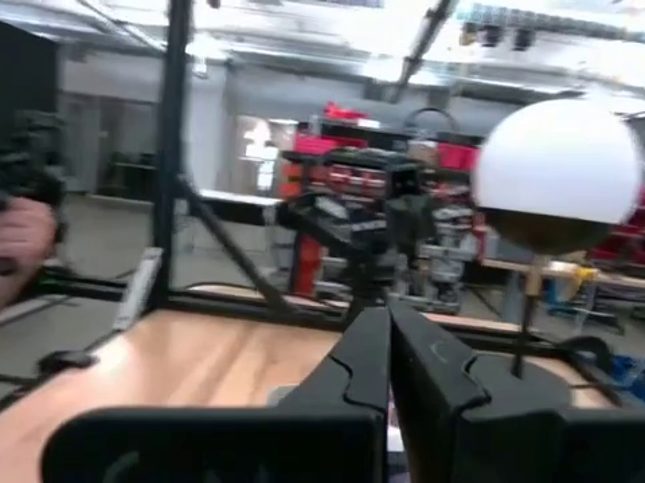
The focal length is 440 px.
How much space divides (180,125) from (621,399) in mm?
788

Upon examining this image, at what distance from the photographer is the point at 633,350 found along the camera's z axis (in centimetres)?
311.1

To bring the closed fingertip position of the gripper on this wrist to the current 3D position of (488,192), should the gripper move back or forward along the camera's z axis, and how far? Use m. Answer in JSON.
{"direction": "forward", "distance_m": 0.431}

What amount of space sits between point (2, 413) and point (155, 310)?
13.16 inches

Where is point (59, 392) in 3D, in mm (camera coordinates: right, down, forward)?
(-285, 164, 486)

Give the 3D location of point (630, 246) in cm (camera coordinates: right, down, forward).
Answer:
(269.4, 4.1, 365.7)

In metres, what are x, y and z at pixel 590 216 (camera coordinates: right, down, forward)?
(0.309, -0.029, 0.485)

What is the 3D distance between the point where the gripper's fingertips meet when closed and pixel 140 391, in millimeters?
479

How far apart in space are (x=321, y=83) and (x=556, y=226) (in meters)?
4.696

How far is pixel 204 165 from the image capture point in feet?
16.509

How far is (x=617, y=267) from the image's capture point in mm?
2385

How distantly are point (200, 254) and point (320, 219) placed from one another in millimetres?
3900

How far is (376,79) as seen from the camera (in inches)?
187.89

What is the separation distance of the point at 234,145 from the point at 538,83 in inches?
131.43

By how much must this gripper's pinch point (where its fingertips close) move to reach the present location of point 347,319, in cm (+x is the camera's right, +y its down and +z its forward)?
(2.9, 11.9, 66.0)

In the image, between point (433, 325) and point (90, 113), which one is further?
point (90, 113)

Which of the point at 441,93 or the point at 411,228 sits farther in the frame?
the point at 441,93

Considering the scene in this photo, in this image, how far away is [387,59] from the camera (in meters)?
4.648

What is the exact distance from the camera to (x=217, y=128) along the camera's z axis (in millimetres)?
4980

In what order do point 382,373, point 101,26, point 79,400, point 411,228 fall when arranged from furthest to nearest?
point 101,26 > point 411,228 > point 79,400 > point 382,373

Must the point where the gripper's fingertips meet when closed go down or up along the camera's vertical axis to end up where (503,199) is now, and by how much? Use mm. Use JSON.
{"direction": "up", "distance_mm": 71}

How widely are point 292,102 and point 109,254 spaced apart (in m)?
2.580

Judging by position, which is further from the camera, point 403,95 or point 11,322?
point 403,95

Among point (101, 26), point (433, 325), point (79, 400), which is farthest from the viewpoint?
point (101, 26)

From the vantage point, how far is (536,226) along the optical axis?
0.513 m

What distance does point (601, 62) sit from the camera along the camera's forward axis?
162.65 inches

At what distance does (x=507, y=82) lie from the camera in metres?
4.485
